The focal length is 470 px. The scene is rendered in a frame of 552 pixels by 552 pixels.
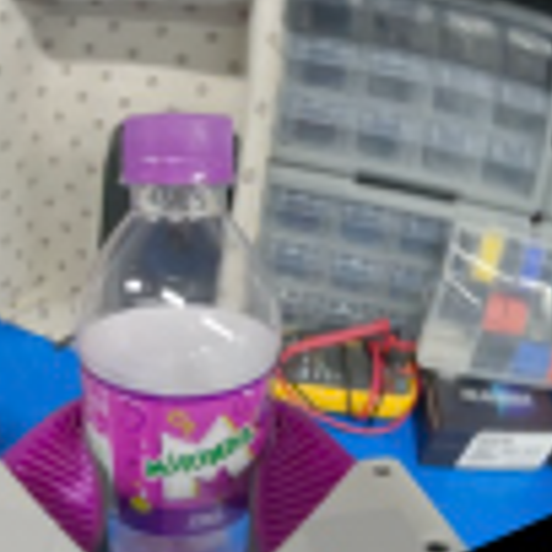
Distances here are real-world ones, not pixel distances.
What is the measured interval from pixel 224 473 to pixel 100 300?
55mm

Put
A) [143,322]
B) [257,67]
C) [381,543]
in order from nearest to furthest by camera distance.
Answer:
1. [381,543]
2. [143,322]
3. [257,67]

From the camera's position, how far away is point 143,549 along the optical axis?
0.123 meters

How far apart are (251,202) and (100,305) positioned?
0.841ft

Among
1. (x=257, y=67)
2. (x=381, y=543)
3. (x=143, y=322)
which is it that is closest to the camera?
(x=381, y=543)

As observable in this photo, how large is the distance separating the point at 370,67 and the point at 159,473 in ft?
1.199

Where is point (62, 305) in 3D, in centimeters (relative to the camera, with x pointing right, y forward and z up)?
(-22.4, 46.9, -3.7)

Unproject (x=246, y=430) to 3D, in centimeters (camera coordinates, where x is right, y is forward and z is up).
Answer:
(-0.6, 11.4, -3.8)

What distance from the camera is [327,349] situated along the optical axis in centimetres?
44.3

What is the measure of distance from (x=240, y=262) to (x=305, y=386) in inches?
12.07

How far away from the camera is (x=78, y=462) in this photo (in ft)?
0.346

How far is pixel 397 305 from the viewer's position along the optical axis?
47.0cm

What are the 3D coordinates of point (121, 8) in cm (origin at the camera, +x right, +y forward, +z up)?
(-13.0, 35.7, 23.8)

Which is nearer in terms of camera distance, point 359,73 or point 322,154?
point 359,73

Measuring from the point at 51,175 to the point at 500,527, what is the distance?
545mm

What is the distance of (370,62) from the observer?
1.222 ft

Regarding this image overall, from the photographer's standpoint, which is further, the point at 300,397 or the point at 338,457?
the point at 300,397

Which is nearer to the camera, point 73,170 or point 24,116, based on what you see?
point 24,116

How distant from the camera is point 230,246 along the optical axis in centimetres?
11.0

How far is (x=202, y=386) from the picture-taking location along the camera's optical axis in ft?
0.334

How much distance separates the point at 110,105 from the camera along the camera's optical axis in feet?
1.307

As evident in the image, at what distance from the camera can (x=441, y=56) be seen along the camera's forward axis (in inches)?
14.16

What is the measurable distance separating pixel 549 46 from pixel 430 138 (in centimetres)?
15.1
